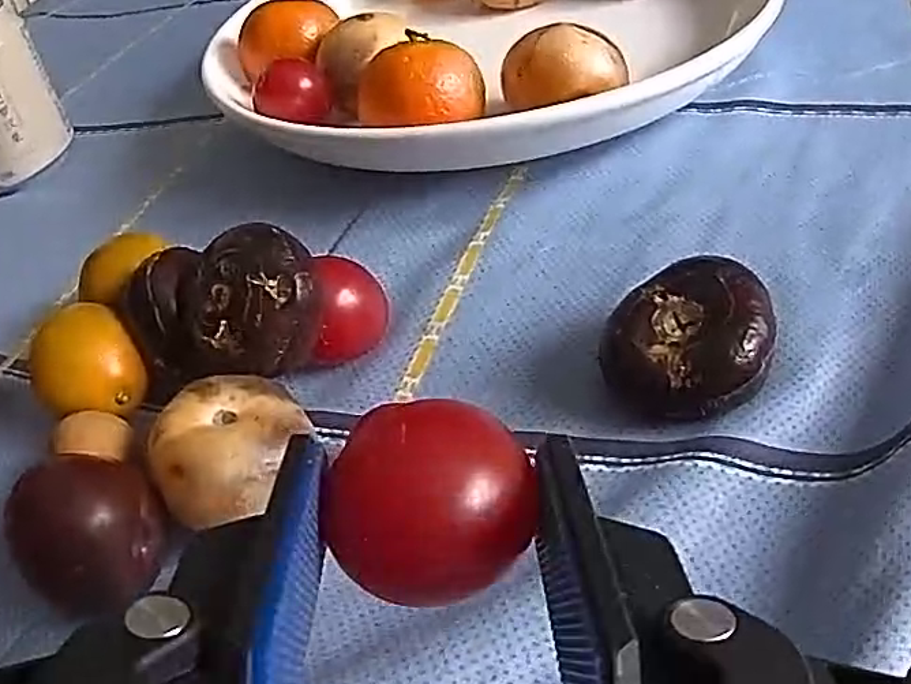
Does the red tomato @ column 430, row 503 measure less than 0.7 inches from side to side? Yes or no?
No.

